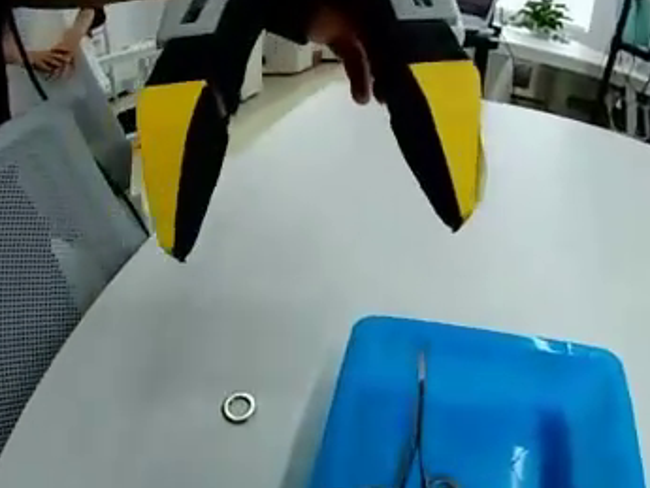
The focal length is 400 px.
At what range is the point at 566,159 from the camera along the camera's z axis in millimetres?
440

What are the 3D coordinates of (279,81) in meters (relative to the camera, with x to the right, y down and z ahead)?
(-0.528, -1.677, 3.898)

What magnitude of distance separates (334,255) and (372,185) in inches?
4.40

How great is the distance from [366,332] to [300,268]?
0.124m

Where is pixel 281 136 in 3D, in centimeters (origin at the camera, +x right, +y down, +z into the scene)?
(-5.8, -13.6, 49.4)

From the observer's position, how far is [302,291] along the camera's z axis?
0.262m

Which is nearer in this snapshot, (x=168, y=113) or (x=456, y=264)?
(x=168, y=113)

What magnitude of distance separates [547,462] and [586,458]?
0.075 ft

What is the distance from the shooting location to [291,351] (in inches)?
8.71

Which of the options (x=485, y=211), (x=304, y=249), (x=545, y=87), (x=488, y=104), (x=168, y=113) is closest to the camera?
(x=168, y=113)

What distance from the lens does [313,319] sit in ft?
0.789

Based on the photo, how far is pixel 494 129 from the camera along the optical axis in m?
0.514

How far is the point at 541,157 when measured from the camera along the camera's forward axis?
440mm

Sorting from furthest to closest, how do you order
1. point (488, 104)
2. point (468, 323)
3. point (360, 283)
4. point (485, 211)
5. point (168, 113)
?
point (488, 104) > point (485, 211) > point (360, 283) > point (468, 323) > point (168, 113)

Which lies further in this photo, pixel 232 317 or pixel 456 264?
pixel 456 264

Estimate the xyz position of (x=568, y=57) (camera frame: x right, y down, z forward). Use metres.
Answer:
(1.140, -1.023, 1.604)

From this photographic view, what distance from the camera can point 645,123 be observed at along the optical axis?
1681 millimetres

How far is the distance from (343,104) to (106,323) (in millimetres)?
470

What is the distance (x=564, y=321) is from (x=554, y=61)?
2008 mm

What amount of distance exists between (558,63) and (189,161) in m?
2.161

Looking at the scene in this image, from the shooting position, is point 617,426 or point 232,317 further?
point 232,317

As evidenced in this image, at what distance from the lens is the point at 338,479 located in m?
0.130

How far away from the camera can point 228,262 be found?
0.292m
